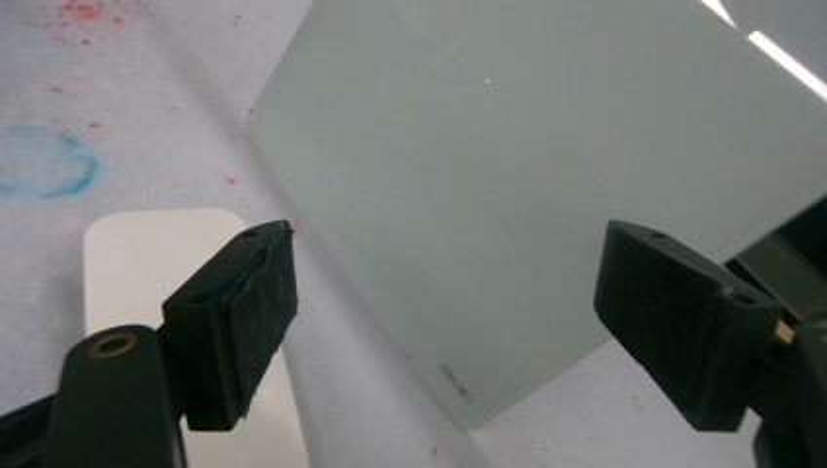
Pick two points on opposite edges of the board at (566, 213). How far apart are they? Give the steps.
Real size ≈ 20.9 cm
Endpoints: (303, 213), (796, 213)
Size in pixels = 796 - 303 = 493 px
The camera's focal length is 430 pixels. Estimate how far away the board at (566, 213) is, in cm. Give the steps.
Distance = focal length × real size / size in pixels = 430 × 20.9 / 493 = 18.2 cm
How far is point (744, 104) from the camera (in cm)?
13.3
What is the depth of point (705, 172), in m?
0.14
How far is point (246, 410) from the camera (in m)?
0.07
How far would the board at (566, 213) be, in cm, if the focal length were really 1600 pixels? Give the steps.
Distance = focal length × real size / size in pixels = 1600 × 20.9 / 493 = 67.8 cm
